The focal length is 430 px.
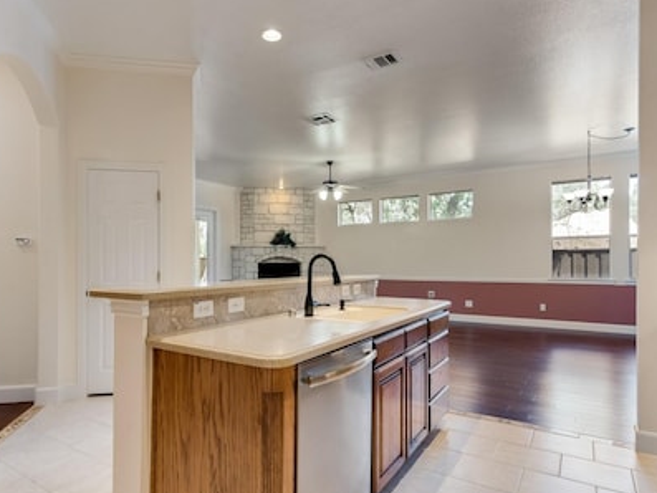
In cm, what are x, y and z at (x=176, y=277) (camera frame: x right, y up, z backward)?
(-131, -26, -354)

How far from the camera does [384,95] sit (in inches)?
170

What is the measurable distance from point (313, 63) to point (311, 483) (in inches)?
126

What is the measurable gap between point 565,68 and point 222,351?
3.81 meters

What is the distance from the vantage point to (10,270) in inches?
129

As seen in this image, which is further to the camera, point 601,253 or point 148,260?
point 601,253

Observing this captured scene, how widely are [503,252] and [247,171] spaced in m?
4.77

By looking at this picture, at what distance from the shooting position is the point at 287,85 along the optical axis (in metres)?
4.05

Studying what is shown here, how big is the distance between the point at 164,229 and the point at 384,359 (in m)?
2.34

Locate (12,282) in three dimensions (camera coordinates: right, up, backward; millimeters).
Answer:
(-2574, -290, -3279)

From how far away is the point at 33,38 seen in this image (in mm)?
2813

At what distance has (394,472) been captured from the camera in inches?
83.7

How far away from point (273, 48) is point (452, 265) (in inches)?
234

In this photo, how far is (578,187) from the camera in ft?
23.9

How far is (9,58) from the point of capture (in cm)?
256

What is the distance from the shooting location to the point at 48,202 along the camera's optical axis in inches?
127

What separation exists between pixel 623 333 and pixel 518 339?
177cm

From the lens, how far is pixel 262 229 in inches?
369

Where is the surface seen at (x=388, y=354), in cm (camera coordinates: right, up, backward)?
(28, -52, -207)

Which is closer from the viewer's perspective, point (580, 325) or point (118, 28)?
point (118, 28)

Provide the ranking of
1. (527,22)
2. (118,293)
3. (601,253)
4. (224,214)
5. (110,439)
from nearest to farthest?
1. (118,293)
2. (110,439)
3. (527,22)
4. (601,253)
5. (224,214)

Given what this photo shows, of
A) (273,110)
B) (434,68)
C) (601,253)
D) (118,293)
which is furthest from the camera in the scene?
(601,253)

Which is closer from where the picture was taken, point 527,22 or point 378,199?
point 527,22
